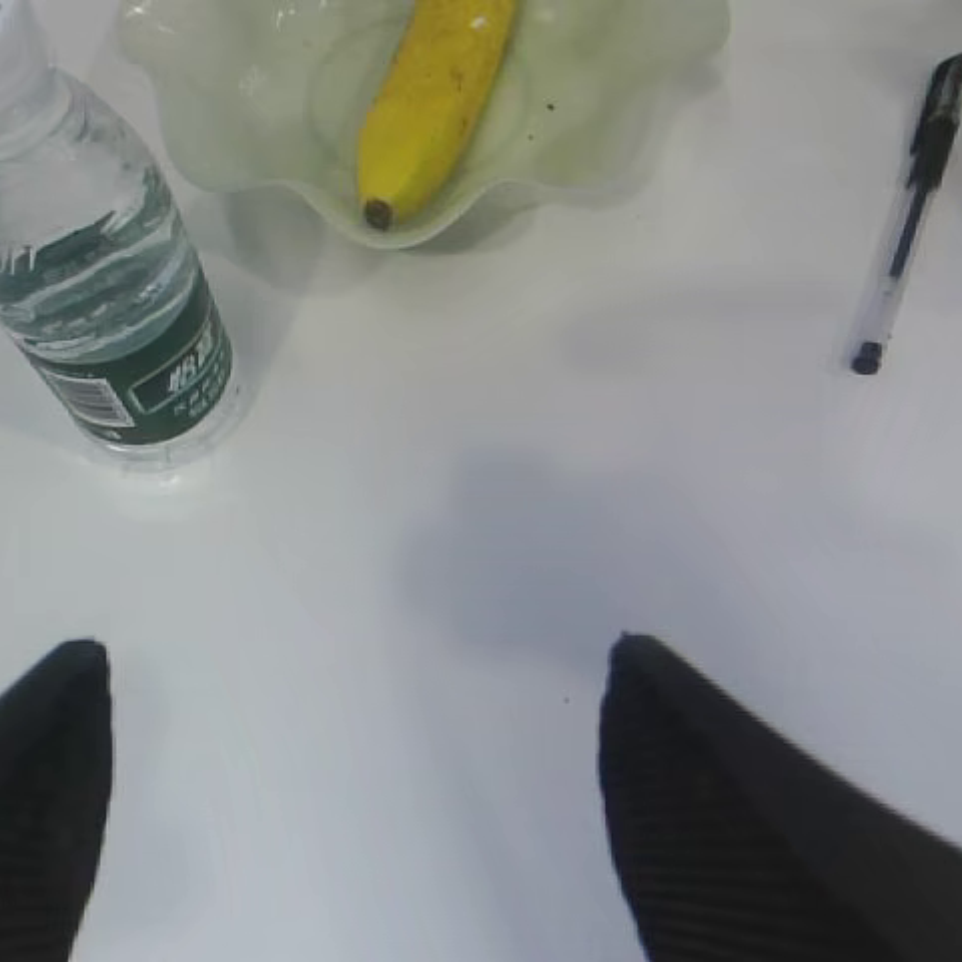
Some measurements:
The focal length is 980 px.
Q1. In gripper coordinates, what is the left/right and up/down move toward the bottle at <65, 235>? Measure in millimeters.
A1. Left by 69 millimeters, then up by 35 millimeters

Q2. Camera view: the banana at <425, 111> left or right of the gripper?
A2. Right

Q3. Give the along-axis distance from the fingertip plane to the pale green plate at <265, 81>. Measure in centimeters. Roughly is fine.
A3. Roughly 34 centimeters

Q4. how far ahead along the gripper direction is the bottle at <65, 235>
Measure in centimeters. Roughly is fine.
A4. Roughly 14 centimeters

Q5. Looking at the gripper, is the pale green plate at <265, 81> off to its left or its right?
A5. Left

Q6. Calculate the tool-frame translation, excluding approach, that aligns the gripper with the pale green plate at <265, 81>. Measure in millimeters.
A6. Left by 34 millimeters, then up by 67 millimeters

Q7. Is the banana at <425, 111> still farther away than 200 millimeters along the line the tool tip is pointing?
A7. Yes

